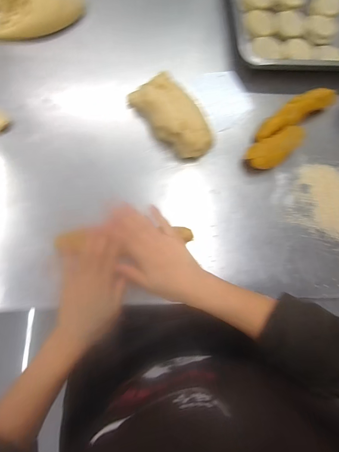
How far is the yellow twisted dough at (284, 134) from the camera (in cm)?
50.2
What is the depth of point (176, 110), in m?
0.455
